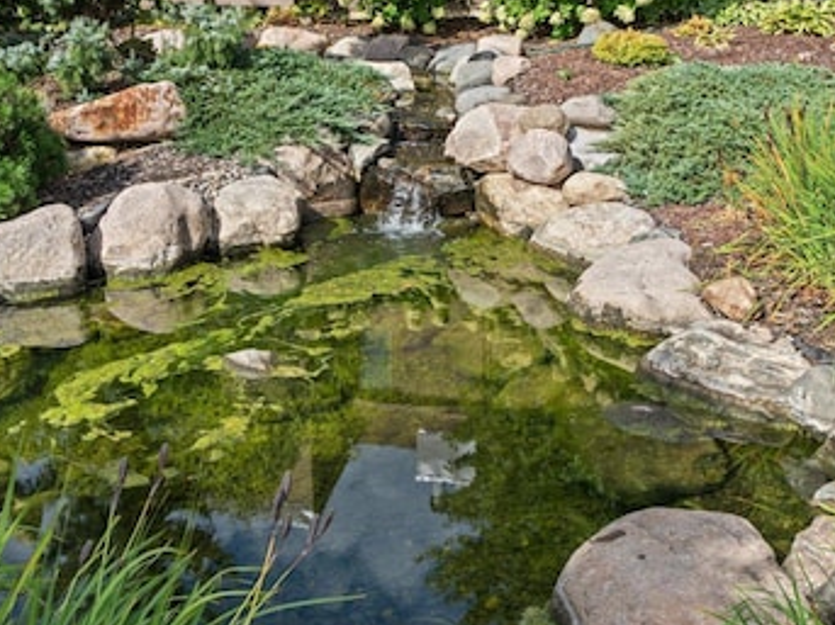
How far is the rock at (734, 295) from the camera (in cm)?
589.8
